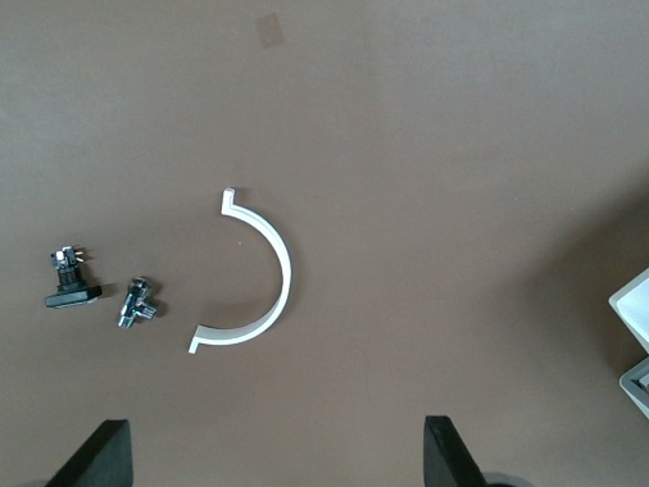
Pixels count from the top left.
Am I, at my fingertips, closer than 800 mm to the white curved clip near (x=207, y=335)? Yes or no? yes
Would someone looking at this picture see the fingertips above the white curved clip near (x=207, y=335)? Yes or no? no
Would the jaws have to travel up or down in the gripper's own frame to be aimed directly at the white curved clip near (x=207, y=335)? down
